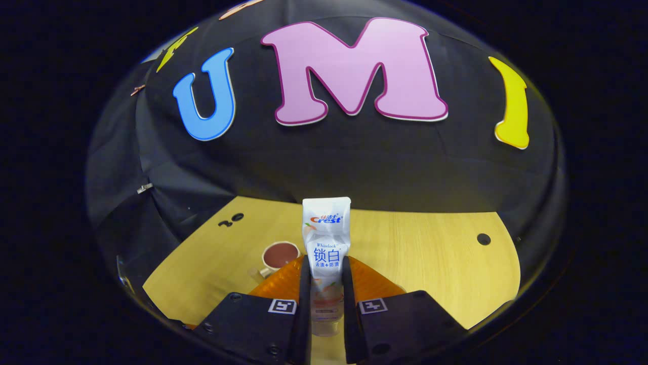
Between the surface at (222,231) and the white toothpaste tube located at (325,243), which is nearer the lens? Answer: white toothpaste tube located at (325,243)
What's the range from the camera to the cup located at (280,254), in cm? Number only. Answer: 29.9
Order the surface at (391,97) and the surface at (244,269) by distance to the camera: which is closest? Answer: surface at (391,97)
